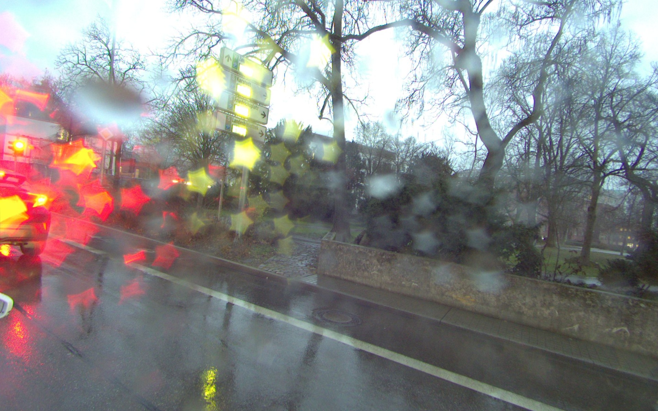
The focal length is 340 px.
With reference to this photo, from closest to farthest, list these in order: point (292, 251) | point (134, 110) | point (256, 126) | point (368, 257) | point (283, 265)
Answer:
point (368, 257)
point (283, 265)
point (256, 126)
point (292, 251)
point (134, 110)

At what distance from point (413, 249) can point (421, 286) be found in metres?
1.48

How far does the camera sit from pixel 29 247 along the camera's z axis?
6.00m

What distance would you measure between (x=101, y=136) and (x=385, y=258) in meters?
13.0

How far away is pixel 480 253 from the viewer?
710 cm

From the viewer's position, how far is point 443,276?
640 centimetres

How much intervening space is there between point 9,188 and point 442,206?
8.08 metres

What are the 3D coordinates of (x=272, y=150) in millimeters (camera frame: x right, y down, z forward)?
(-5314, -5602, 30804)

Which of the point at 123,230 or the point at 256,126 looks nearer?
the point at 256,126

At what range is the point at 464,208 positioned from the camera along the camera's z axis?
24.9 ft

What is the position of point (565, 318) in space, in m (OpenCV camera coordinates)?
(3.74, 1.58, 5.39)

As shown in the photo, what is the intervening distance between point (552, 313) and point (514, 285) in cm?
67

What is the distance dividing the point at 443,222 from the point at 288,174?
74.7ft

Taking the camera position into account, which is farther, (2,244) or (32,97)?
(32,97)

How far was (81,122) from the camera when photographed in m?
13.3

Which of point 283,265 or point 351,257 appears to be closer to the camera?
point 351,257

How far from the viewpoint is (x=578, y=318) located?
17.5ft

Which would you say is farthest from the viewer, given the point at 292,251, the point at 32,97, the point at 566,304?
the point at 32,97

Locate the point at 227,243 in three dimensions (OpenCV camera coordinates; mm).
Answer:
(-3249, 861, 10606)

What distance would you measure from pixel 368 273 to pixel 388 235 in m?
1.54

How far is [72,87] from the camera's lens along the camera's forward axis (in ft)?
42.4

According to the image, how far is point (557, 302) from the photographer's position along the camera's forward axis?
5.48 meters

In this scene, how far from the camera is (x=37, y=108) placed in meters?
12.6
